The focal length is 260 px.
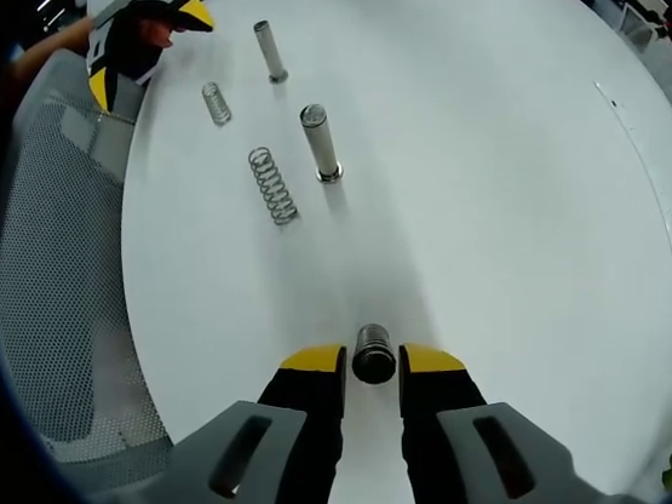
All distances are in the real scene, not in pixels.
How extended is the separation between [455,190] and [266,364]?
0.154 m

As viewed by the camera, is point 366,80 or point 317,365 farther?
point 366,80

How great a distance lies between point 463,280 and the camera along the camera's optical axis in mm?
131

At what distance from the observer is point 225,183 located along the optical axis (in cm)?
16.2

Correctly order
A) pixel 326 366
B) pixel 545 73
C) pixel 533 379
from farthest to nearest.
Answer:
pixel 545 73
pixel 533 379
pixel 326 366

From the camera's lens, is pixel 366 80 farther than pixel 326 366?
Yes

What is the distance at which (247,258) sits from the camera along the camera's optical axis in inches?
5.89

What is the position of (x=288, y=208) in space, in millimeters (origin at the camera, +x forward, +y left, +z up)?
(150, 29, 25)

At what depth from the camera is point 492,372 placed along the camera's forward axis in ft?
0.388

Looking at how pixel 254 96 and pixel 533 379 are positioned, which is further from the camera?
pixel 254 96

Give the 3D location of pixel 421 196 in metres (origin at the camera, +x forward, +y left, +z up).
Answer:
(0.143, -0.051, 0.033)

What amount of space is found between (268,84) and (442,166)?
0.157 meters

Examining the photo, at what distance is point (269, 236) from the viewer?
150 millimetres

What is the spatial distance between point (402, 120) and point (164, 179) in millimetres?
194

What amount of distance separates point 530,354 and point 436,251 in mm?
94

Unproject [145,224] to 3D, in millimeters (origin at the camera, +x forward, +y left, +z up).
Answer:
(168, 158, 19)

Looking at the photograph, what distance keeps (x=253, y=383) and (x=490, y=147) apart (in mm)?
220

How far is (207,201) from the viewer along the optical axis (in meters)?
0.162

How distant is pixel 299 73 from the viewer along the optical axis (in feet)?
0.577

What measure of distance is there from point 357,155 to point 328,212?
0.138 ft

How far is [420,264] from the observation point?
5.36 inches

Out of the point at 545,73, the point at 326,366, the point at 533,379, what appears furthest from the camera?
the point at 545,73

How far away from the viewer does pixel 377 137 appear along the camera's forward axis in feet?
0.507
